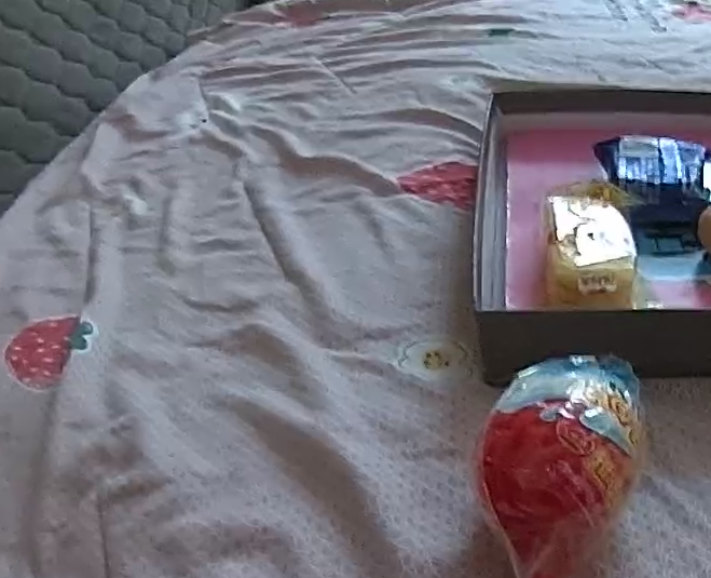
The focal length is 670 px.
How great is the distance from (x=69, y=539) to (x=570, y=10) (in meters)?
0.671

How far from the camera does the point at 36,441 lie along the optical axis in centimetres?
28.6

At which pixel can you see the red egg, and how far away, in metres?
(555, 484), 0.165 metres

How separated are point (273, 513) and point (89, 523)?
8.1 centimetres

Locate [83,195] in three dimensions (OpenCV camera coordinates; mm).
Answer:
(-216, -83, 496)

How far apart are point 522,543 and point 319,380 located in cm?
12.4

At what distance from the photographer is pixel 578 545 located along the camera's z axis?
165 millimetres

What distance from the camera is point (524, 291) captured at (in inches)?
11.66

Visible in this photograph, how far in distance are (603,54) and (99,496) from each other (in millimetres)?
495

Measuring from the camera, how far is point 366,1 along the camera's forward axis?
0.791 metres

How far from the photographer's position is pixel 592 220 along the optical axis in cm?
29.1

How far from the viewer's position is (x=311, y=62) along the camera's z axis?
2.070ft

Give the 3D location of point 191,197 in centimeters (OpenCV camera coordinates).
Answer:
(-11.4, -6.7, 45.3)

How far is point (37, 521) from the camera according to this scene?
0.816 ft

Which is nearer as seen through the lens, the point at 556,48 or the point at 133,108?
the point at 556,48

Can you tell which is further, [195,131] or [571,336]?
[195,131]

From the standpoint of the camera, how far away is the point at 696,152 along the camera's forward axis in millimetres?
331

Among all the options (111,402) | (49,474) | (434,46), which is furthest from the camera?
(434,46)
